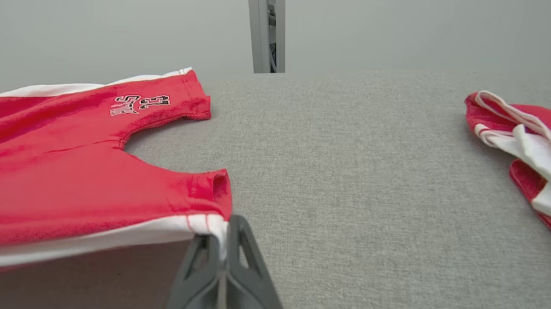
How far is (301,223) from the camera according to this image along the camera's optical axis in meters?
0.21

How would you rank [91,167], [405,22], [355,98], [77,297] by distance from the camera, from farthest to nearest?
1. [405,22]
2. [355,98]
3. [91,167]
4. [77,297]

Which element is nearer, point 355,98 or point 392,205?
point 392,205

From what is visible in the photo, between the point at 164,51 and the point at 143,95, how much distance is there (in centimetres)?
43.5

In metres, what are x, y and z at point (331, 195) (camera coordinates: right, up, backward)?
(0.036, -0.027, -0.226)

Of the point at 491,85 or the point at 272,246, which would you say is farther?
the point at 491,85

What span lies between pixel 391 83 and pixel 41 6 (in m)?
0.72

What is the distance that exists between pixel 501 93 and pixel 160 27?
599mm

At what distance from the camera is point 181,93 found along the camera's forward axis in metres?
0.32

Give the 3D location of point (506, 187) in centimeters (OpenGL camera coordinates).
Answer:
(14.5, -2.2, -23.3)

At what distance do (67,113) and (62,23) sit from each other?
20.39 inches

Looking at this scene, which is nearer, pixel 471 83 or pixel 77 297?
pixel 77 297

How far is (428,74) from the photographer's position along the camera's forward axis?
0.40 m

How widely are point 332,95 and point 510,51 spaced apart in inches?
19.03

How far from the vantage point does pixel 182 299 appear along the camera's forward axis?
67 millimetres

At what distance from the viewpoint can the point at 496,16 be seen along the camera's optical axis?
2.119ft

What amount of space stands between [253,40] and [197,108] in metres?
0.43

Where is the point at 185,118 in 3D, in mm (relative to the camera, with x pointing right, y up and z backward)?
(-88, 36, -323)

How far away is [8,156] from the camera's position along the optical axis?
243 millimetres

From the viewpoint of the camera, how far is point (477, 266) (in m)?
0.18

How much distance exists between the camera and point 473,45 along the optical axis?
0.67 meters

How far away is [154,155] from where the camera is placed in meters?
0.27

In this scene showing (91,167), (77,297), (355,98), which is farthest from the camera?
(355,98)
